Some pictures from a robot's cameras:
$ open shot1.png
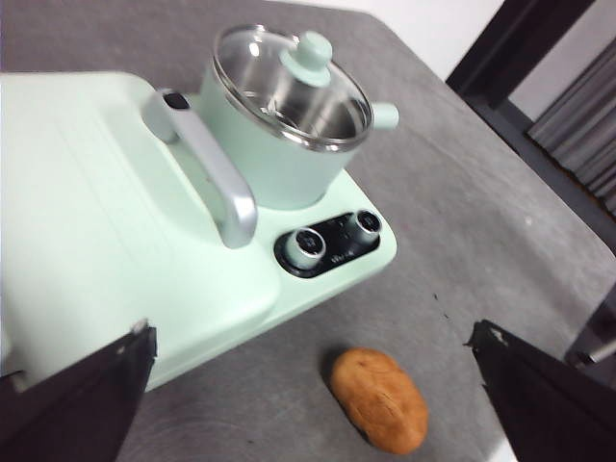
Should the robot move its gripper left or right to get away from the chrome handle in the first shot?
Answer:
Right
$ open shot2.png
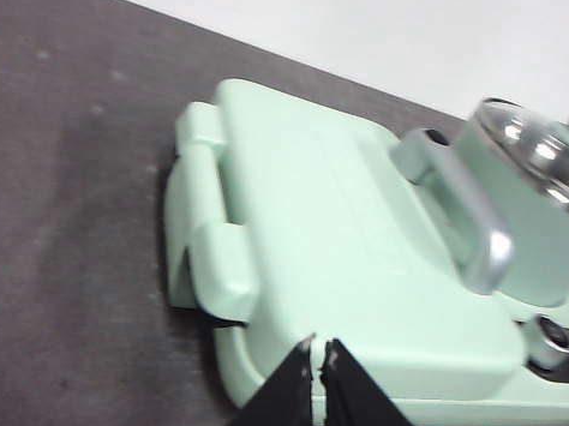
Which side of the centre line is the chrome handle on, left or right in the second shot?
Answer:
Right
